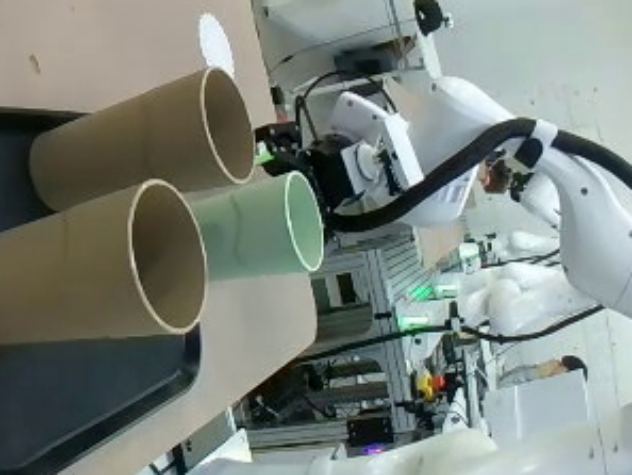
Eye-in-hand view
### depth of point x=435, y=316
253.9 centimeters

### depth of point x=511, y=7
411.2 centimeters

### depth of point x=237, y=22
98.6 centimeters

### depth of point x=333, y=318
273.7 centimeters

